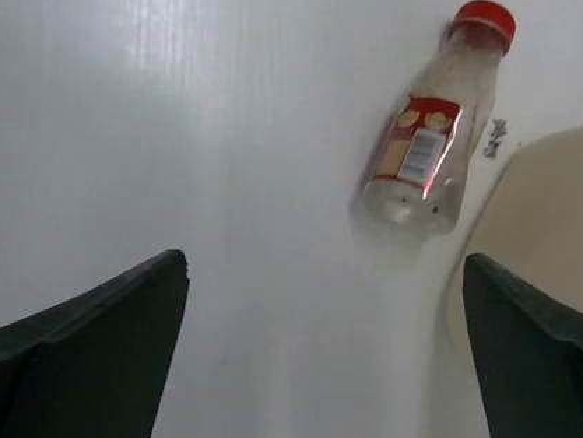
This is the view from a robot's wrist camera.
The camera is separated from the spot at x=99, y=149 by 289 mm.
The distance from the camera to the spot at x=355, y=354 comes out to 334 mm.
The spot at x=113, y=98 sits 291 mm from the camera.
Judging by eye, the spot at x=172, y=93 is 301 mm from the camera.
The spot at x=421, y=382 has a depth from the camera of 348 mm.
